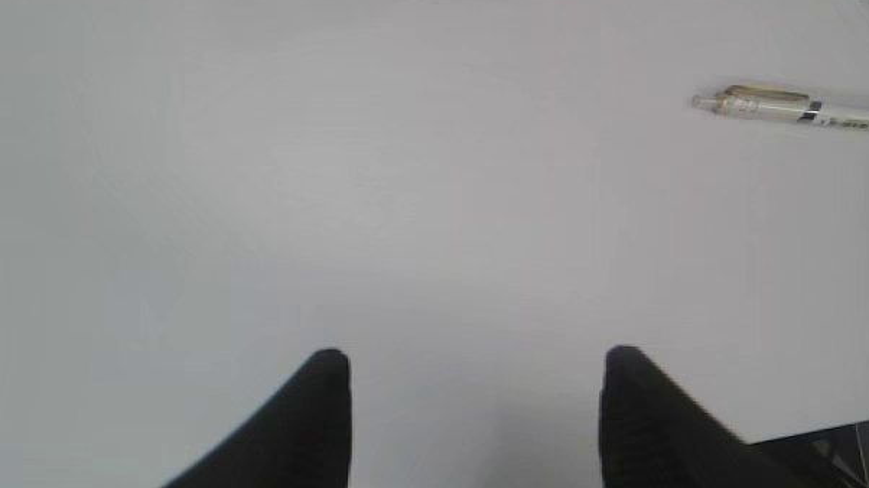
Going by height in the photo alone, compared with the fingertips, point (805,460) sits lower.
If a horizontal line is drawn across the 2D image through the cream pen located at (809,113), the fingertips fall below it.
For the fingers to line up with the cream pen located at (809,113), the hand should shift 17.1 centimeters to the right.
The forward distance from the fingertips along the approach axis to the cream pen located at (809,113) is 25.6 centimeters.
